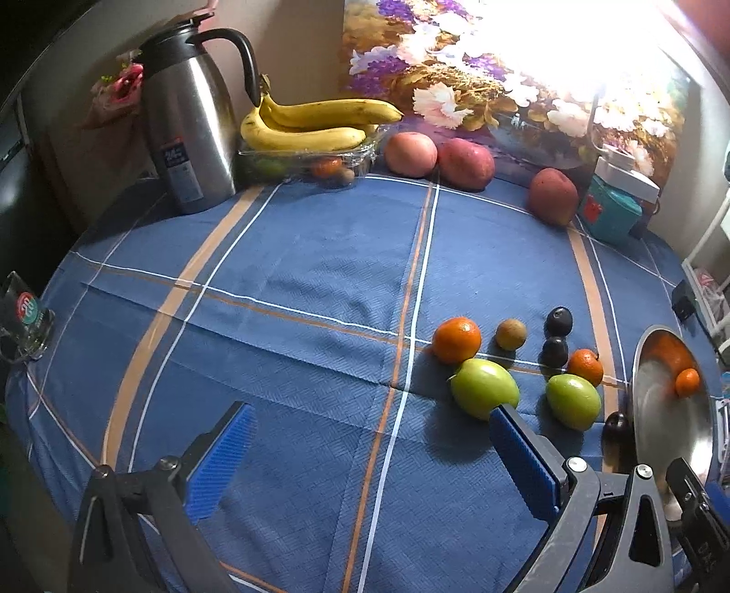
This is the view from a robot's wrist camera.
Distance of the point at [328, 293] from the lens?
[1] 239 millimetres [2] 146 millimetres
1
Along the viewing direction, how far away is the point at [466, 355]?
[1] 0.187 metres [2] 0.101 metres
1
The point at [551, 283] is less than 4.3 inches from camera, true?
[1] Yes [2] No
2
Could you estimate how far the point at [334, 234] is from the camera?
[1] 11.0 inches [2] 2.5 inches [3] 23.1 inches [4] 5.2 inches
1
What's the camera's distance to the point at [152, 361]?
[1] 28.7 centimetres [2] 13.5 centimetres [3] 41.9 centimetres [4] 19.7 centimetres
4
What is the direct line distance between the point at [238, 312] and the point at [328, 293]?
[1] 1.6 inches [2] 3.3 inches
2
